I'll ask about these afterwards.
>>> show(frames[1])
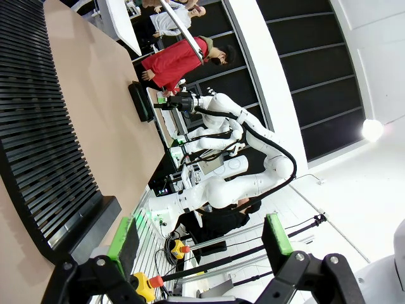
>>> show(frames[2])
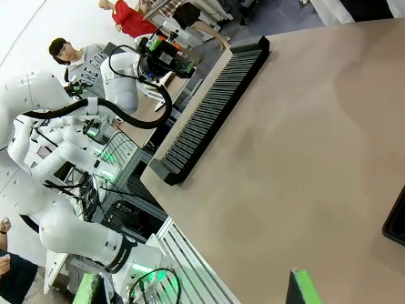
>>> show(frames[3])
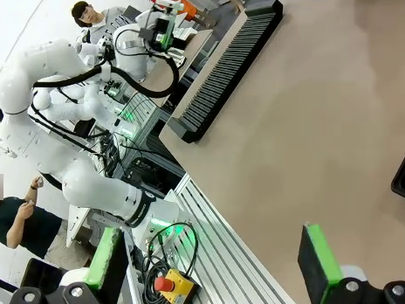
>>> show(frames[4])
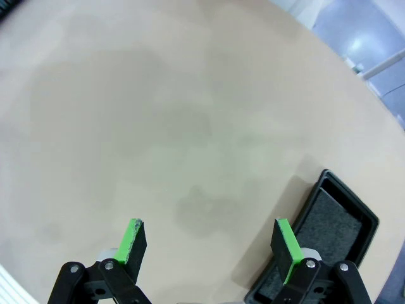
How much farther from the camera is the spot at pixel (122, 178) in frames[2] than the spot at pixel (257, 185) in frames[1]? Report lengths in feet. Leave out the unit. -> 3.3
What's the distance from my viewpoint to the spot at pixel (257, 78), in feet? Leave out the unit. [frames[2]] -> 2.8
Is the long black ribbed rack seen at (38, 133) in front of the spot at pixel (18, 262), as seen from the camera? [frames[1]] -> No.
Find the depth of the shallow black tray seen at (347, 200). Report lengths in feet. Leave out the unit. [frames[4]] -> 0.9
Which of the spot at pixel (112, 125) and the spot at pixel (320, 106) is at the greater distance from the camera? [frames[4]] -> spot at pixel (320, 106)
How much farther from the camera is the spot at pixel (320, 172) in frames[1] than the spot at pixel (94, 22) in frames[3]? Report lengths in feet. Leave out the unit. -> 7.0
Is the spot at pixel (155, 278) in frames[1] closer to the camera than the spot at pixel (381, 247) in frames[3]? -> No.
